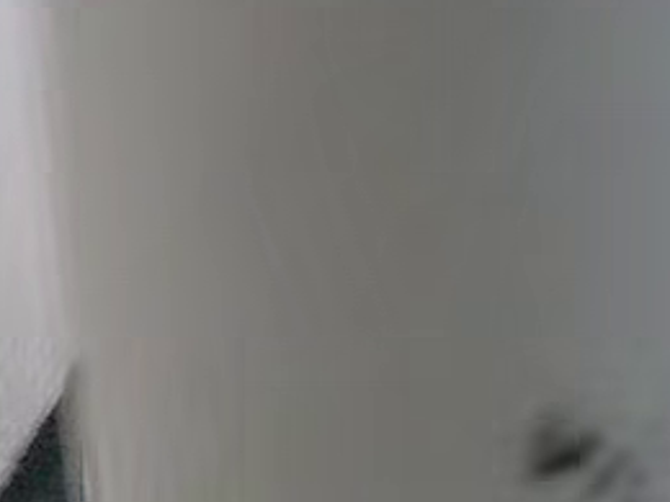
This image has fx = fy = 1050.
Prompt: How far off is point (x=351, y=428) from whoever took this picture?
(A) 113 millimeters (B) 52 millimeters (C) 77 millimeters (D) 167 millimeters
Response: (B)

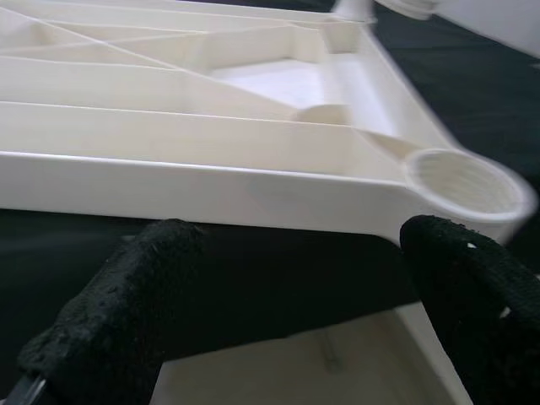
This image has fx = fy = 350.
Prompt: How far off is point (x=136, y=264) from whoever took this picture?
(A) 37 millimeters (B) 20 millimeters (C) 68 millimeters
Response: (C)

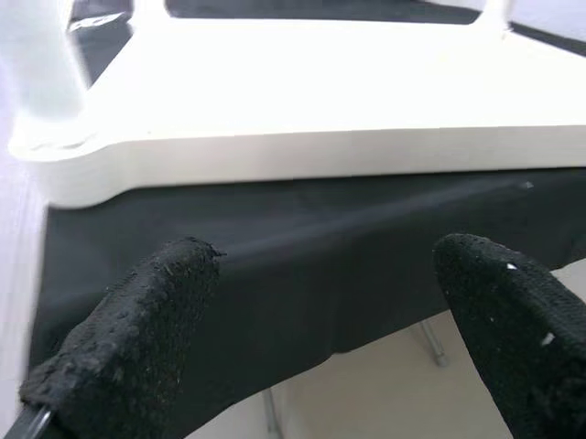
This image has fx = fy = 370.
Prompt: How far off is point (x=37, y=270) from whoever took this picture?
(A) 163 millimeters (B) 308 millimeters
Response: (A)

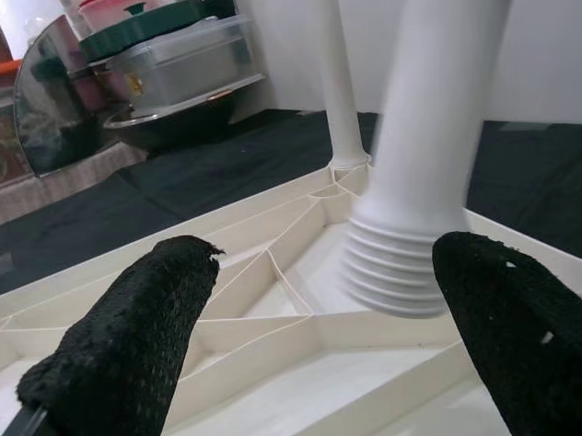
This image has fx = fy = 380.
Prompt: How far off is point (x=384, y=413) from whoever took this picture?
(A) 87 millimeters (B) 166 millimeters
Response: (B)

